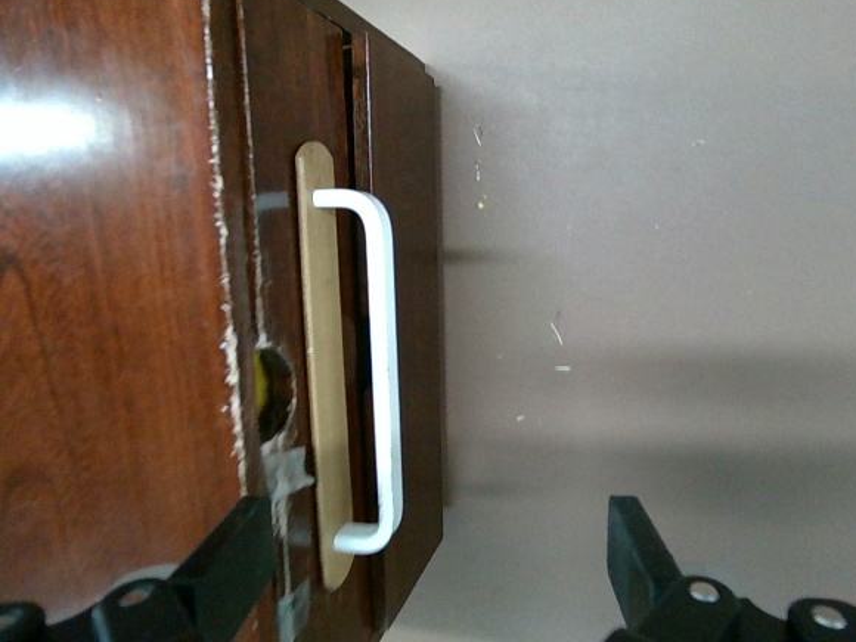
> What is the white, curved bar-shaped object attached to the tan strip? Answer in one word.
Handle
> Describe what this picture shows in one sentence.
A gripper's two black fingers are in front of a glossy reddish-brown wooden surface with a white handle mounted on a tan strip, beside a plain greyish surface with small bits of debris on it.
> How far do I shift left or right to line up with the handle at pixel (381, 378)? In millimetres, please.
Left 31 millimeters.
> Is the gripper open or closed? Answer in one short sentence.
The gripper is open.
